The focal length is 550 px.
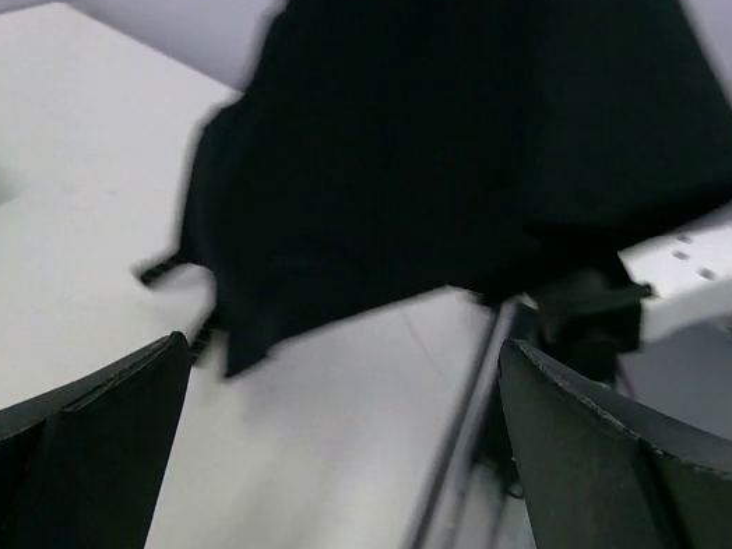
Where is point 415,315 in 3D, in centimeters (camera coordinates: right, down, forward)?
(4.8, 3.9, 52.7)

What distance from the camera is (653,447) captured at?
7.5 cm

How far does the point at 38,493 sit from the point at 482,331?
487 millimetres

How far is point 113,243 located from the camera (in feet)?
1.563

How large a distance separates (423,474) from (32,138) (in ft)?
1.603

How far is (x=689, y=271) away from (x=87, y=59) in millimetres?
691

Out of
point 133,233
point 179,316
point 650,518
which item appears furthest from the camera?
point 133,233

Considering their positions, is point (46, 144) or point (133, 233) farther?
point (46, 144)

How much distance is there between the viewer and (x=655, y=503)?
0.069m

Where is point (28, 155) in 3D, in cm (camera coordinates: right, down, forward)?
(-32.4, -11.4, 52.2)

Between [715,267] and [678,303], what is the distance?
0.035 m

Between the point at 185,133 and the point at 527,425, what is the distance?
0.586m

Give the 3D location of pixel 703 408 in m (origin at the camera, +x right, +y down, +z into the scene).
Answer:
(0.348, 0.139, 0.558)

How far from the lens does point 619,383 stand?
0.542m

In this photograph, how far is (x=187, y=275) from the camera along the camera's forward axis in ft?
1.561

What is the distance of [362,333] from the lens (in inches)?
19.32

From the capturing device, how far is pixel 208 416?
38.9cm

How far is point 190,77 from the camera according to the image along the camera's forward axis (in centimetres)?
71.3

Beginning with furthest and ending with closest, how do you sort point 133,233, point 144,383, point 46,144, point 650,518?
1. point 46,144
2. point 133,233
3. point 144,383
4. point 650,518

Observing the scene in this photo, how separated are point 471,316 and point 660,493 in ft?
1.597

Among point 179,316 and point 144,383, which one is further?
point 179,316

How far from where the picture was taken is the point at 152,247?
0.486 meters

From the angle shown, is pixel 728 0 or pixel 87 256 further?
pixel 728 0
